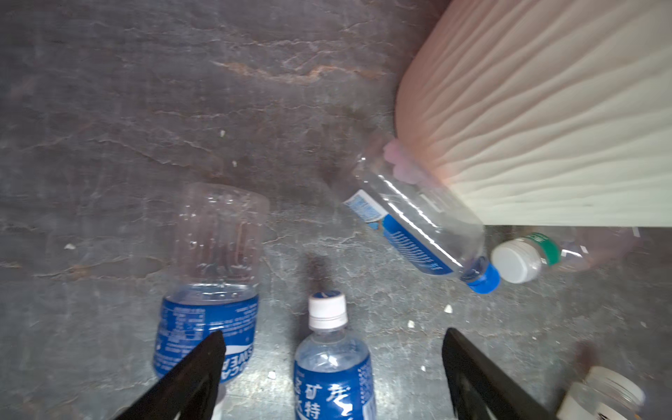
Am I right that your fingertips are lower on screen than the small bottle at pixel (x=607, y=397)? no
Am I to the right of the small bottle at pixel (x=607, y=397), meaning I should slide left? no
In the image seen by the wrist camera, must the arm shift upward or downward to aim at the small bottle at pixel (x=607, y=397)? down
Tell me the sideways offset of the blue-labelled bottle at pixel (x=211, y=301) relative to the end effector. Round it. left 8 cm
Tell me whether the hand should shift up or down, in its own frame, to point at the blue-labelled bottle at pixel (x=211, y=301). down
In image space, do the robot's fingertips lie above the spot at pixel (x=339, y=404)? yes
